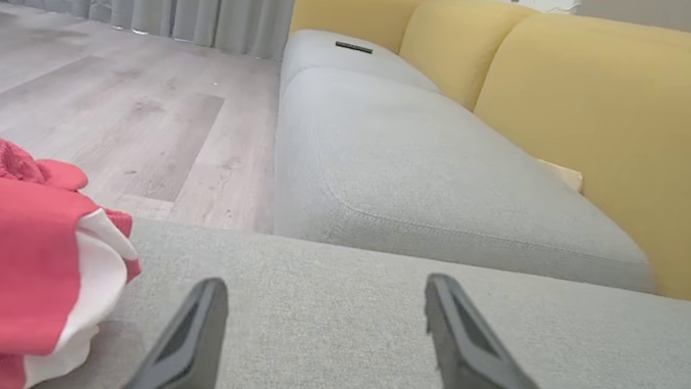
Query: Find the distance between pixel (182, 91) and the camera. Report lengths in m.
Result: 2.34 m
Query: the camera and pixel (548, 22) more than 3 m apart?
Result: no
Query: Can you estimate how far pixel (346, 74) is from pixel (305, 69)? Report lengths in m.
Result: 0.17 m
Query: Compute the norm of the vector from pixel (404, 312) to pixel (462, 341). Report lengths in m.
Result: 0.31 m
